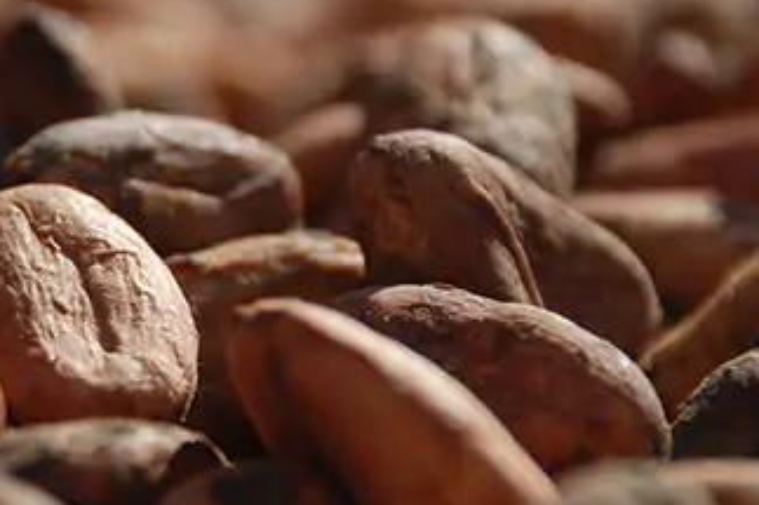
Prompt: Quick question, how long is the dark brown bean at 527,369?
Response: Roughly 2.4 cm.

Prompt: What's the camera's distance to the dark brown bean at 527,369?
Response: Depth: 19.5 cm.

